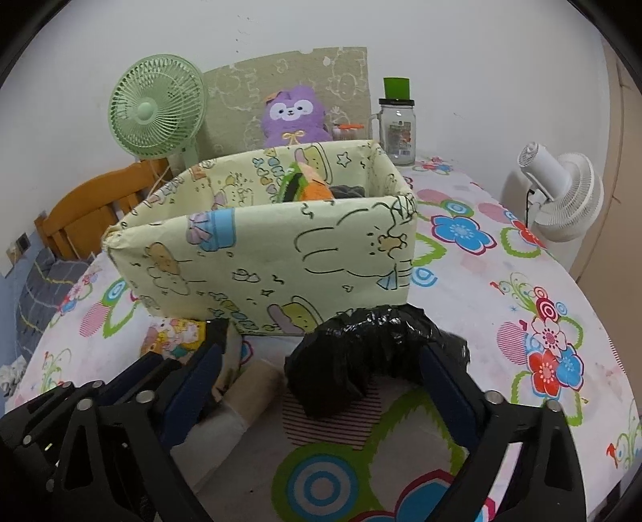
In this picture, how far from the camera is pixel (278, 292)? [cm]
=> about 13 cm
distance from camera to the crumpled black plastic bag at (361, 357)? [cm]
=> about 11 cm
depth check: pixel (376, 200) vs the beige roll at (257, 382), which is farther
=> the beige roll at (257, 382)
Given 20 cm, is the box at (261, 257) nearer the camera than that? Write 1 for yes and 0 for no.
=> 1
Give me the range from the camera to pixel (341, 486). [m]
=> about 0.09 m
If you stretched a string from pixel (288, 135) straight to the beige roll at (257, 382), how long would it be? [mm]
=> about 443 mm
